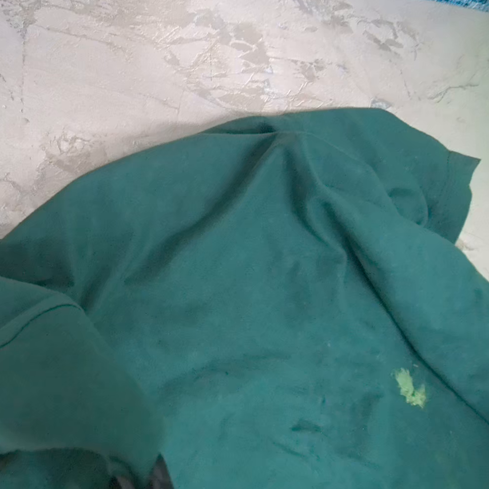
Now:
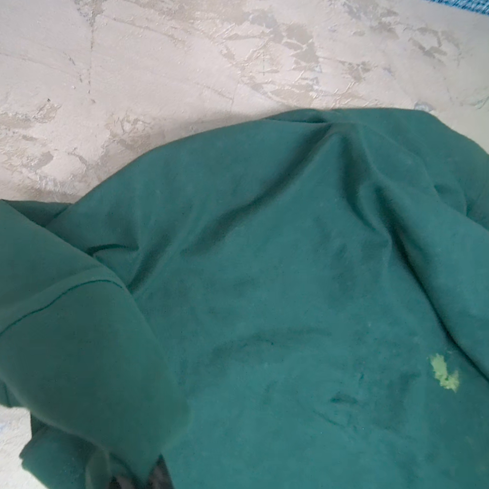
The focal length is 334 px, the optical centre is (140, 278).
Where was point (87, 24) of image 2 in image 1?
[18, 36]
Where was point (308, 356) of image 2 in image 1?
[266, 383]
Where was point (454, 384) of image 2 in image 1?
[420, 400]
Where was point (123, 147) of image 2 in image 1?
[60, 168]
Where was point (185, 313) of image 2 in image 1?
[132, 348]
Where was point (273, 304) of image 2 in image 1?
[227, 329]
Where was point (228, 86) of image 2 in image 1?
[173, 94]
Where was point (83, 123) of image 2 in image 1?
[16, 145]
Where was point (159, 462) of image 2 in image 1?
on the gripper
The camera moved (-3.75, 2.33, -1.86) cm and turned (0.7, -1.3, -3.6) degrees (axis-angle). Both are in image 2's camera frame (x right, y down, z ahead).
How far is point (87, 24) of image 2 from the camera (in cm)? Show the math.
In image 1: (18, 36)
Lens distortion: small, but non-square pixels can throw off triangulation
Estimated depth ≈ 31.5 cm
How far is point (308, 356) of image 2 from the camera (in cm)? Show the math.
In image 1: (266, 383)
Lens distortion: small, but non-square pixels can throw off triangulation
Estimated depth ≈ 25.5 cm
